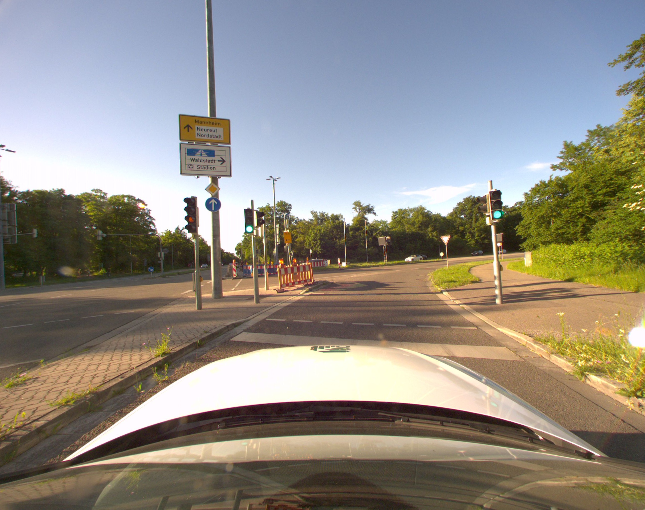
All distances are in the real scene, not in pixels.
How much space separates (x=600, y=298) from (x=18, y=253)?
60.6 meters

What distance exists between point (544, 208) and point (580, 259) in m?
13.6

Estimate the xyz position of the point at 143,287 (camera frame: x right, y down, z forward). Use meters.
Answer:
(-12.34, 2.26, 16.21)

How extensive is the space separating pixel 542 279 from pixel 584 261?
2.86m

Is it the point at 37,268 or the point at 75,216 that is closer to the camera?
the point at 37,268

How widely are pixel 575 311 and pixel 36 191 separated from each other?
76.2m

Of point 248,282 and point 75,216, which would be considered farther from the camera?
point 75,216

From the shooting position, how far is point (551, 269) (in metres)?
12.2

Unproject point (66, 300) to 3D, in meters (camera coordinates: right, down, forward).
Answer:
(-12.36, 2.17, 11.43)

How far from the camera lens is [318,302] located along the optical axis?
7.82 meters

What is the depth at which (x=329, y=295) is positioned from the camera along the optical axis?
9212 mm

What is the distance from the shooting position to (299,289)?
10.6 meters

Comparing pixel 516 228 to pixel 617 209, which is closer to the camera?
pixel 617 209

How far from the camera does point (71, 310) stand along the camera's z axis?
823 cm

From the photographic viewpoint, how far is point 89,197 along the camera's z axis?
5536cm

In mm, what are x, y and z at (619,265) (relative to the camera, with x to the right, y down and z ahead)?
(11438, 456, 9439)

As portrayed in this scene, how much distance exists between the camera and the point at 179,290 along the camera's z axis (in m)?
13.3

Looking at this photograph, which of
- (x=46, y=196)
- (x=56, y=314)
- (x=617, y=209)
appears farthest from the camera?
(x=46, y=196)

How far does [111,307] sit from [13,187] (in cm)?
5798

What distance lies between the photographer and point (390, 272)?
20182 mm

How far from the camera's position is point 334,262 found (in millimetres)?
56058

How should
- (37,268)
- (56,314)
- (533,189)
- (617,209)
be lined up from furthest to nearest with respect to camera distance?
(37,268)
(533,189)
(617,209)
(56,314)

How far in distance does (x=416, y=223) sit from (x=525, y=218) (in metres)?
50.8
